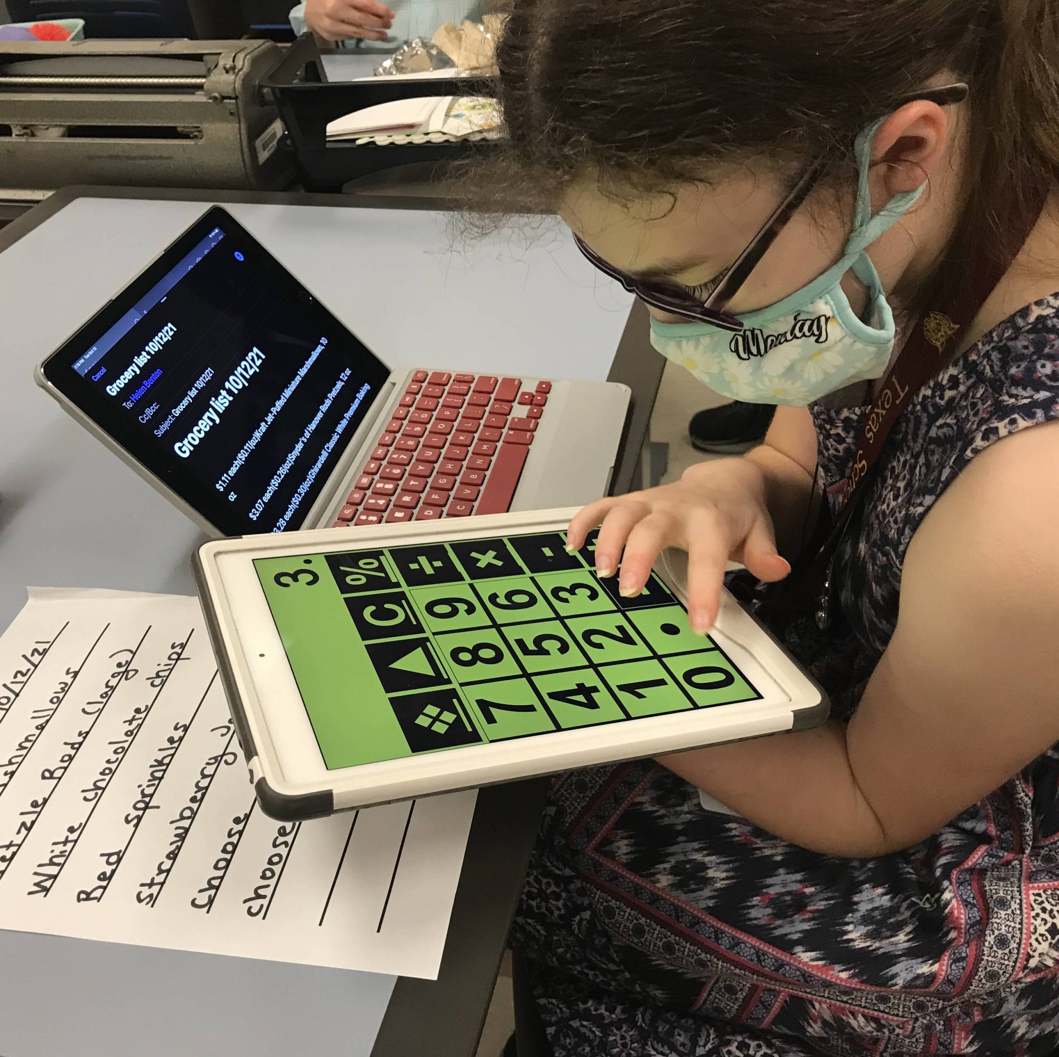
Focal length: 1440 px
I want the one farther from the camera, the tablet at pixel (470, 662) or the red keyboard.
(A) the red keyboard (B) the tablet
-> (A) the red keyboard
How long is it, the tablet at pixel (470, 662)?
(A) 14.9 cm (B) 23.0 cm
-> (B) 23.0 cm
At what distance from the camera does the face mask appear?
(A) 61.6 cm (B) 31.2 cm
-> (A) 61.6 cm
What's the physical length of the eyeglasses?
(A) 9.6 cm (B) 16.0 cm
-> (B) 16.0 cm
